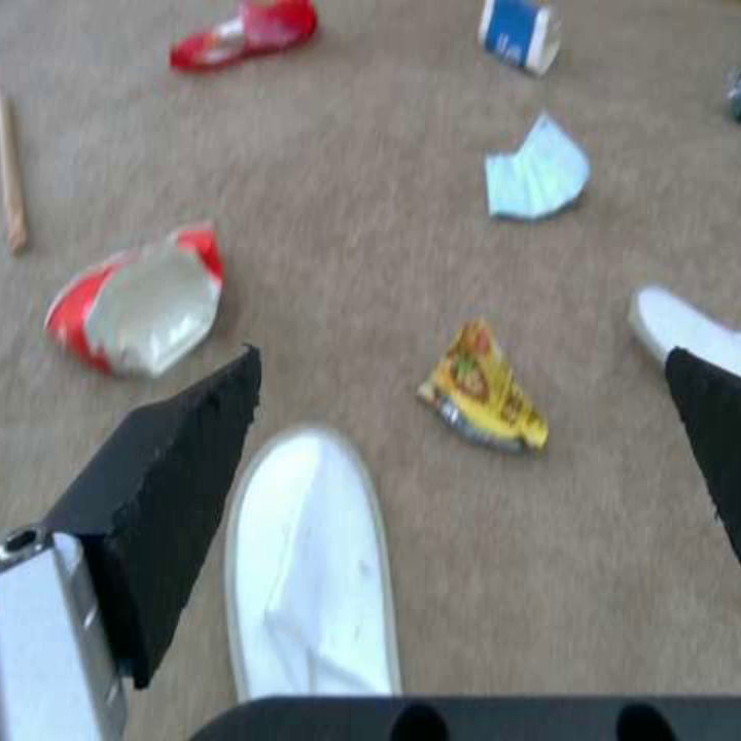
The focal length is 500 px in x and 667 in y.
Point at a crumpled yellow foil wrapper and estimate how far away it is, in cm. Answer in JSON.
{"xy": [482, 391], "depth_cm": 42.2}
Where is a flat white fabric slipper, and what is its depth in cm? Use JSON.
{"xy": [308, 575], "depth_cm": 32.4}
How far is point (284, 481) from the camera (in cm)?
36.0
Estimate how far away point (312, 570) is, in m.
0.326
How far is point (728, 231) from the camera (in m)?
0.587
